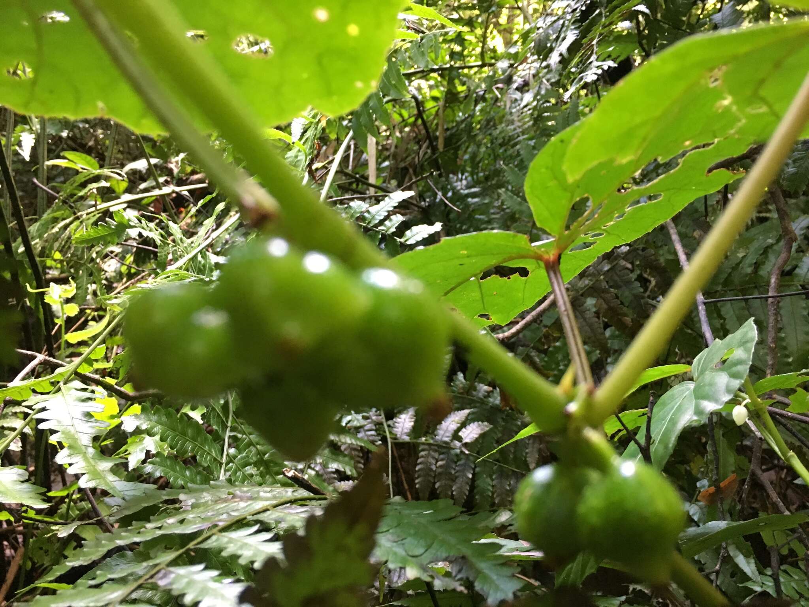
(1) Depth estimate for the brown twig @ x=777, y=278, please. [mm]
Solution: Looks like 301 millimetres.
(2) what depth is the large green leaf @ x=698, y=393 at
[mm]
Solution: 206 millimetres from the camera.
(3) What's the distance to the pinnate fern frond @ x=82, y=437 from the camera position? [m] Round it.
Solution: Maybe 0.25 metres.
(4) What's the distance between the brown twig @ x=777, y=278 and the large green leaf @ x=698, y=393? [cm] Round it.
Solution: Approximately 13 centimetres.
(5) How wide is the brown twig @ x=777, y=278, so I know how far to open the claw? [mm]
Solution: Best guess: 4 millimetres.
